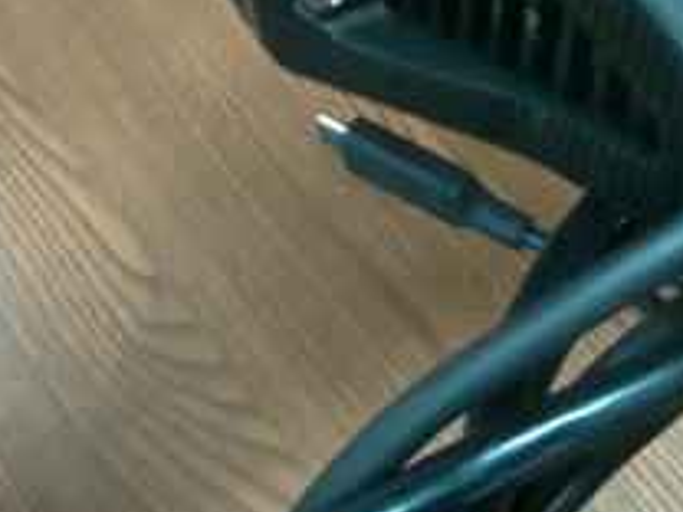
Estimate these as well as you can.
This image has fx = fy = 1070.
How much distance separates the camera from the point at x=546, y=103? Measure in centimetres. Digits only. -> 10.5
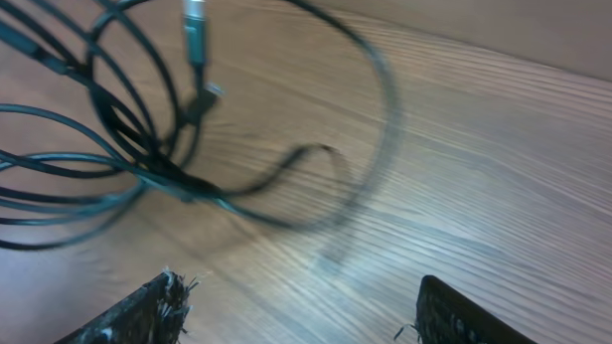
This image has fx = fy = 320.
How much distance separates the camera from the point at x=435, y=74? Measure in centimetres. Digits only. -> 45.9
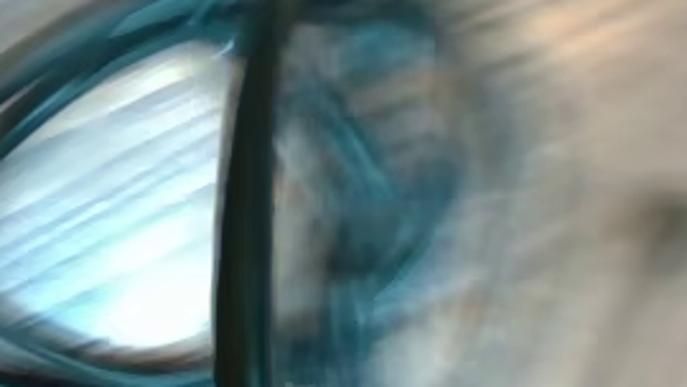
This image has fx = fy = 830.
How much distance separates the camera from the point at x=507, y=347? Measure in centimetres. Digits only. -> 21.2
